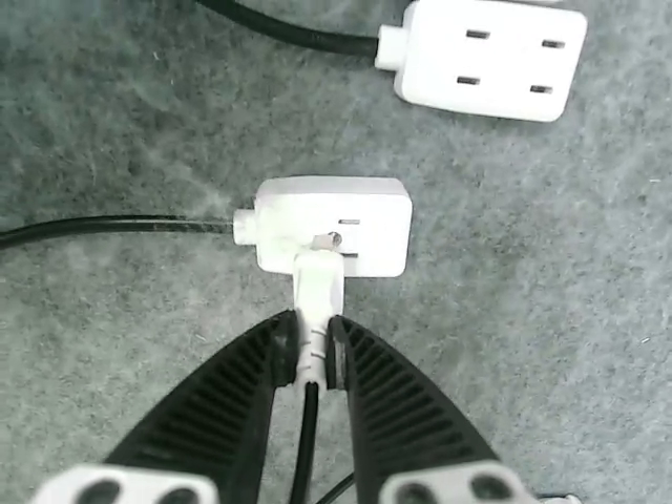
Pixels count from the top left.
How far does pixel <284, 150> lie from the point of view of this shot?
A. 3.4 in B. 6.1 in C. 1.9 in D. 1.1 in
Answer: B
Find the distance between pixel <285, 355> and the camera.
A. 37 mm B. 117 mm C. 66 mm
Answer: B
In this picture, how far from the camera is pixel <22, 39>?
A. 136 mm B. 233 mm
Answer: A
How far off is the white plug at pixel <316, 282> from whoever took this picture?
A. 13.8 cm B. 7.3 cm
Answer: A
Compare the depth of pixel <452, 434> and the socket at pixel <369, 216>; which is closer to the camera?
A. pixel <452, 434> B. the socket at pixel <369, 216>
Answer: A
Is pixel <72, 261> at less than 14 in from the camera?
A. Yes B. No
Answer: A
